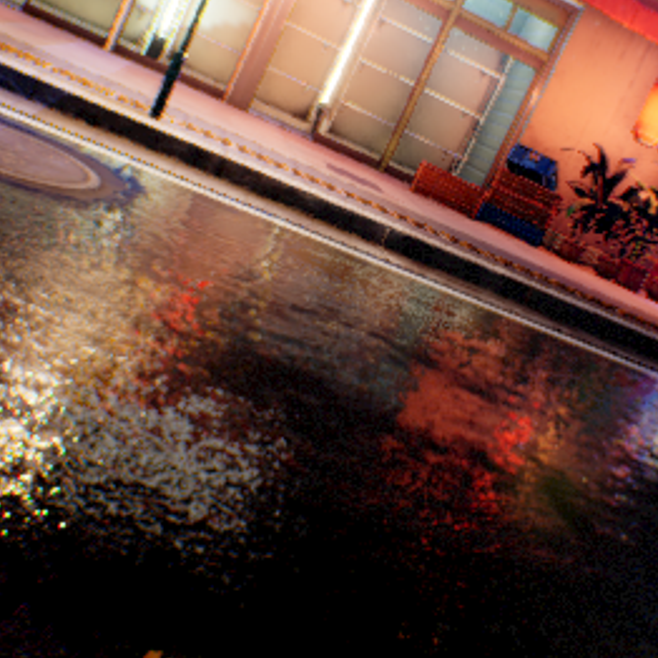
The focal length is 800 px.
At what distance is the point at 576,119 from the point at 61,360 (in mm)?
9991

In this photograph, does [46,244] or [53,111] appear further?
[53,111]

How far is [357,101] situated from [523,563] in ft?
35.1

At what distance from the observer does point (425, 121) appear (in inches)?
493

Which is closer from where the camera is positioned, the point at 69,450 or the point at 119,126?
the point at 69,450

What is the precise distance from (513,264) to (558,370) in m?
2.49

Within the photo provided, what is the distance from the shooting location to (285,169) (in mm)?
6716

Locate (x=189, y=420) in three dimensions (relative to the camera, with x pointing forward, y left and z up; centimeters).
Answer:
(241, 38, -25)

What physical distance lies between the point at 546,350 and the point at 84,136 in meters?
3.45

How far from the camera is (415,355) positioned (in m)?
4.02

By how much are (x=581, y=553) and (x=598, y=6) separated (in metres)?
8.66

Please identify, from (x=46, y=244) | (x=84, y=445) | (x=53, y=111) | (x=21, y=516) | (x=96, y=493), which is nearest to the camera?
(x=21, y=516)

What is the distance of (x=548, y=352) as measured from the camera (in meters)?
5.49

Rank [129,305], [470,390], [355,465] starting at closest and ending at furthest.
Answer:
[355,465] < [129,305] < [470,390]

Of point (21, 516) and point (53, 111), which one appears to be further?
point (53, 111)

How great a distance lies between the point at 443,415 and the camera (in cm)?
337

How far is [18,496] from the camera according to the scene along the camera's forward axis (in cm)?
180

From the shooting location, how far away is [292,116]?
11980 mm

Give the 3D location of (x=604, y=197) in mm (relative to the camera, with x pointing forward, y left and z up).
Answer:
(10169, -3656, 1751)

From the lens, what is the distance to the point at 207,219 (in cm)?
481

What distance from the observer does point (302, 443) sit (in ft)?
8.47

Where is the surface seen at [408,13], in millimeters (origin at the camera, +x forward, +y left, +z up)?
(11873, -1233, 4898)

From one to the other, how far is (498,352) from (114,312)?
2.62m
